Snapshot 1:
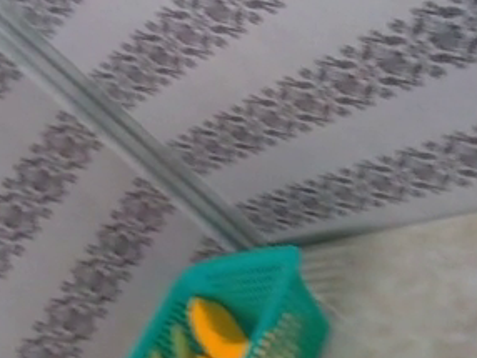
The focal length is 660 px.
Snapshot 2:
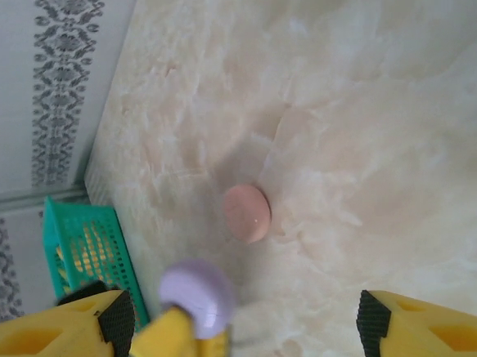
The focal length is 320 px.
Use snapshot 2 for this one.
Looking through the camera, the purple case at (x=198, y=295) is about 0.18 metres away.
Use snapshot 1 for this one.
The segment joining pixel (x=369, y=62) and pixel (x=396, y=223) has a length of 0.25 metres.
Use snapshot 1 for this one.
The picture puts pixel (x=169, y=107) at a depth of 0.83 metres.
